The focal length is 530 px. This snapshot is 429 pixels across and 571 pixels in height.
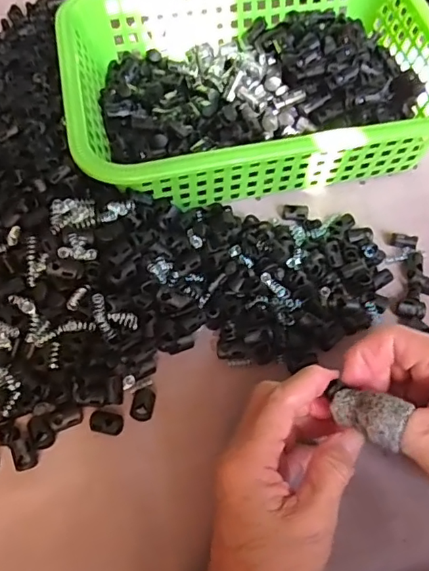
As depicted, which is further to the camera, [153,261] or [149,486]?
[153,261]

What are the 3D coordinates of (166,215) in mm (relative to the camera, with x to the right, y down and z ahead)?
(-35, -51, 388)

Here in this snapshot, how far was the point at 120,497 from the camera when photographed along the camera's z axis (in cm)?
31.5

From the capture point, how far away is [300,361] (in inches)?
13.97

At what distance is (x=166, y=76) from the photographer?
47.5 centimetres

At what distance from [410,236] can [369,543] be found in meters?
0.230

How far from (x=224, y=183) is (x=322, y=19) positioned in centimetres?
21.7

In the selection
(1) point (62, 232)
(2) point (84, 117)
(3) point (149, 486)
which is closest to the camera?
(3) point (149, 486)

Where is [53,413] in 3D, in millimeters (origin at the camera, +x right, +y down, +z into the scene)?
(-103, 82, 341)

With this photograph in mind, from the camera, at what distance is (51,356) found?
340 millimetres

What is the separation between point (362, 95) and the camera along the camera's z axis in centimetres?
42.0

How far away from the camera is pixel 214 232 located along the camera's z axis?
0.388 metres

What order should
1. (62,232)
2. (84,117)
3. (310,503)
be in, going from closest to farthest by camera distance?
(310,503)
(62,232)
(84,117)

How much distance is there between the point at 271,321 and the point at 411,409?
12.1cm

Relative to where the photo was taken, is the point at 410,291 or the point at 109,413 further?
the point at 410,291

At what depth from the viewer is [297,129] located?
1.400ft

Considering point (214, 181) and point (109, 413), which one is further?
point (214, 181)

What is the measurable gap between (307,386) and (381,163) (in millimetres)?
224

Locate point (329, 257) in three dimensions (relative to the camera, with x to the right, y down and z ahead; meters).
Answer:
(0.084, -0.020, 0.384)

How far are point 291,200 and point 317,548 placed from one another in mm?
280

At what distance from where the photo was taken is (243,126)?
43.8cm

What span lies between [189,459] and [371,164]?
0.869 ft

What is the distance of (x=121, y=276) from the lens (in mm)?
353
